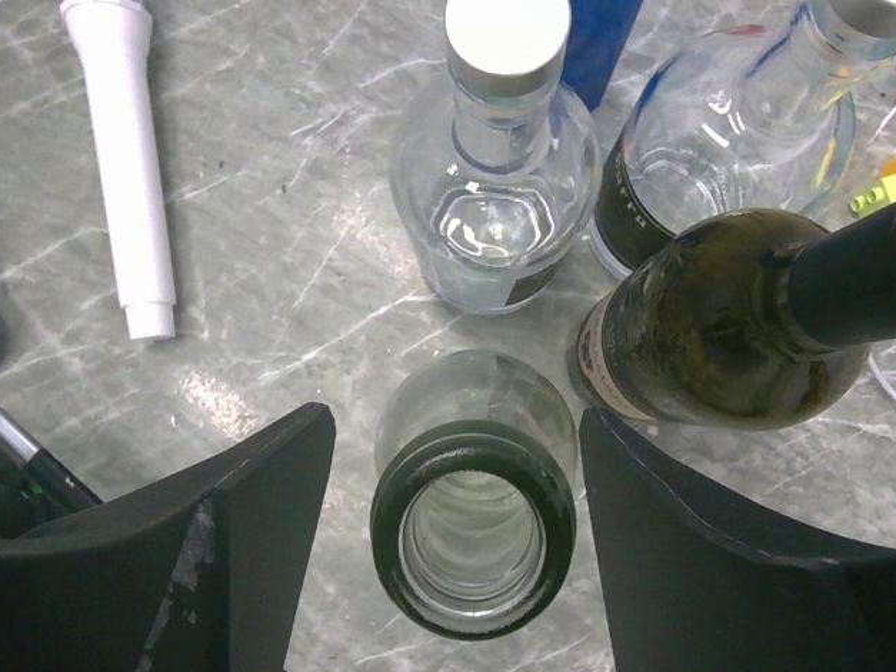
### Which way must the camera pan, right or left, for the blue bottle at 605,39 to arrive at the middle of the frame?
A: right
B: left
A

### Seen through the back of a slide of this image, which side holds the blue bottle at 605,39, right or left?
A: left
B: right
A

